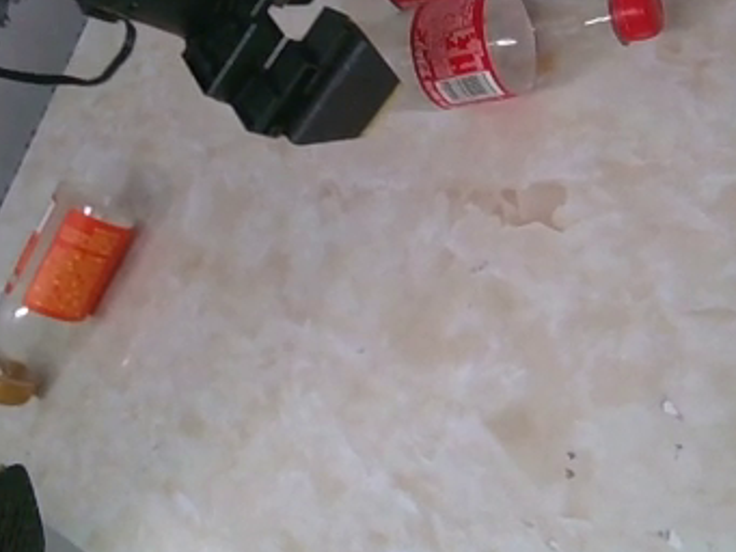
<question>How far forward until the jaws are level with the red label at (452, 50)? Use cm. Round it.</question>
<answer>36</answer>
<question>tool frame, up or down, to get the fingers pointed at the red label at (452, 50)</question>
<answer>down</answer>
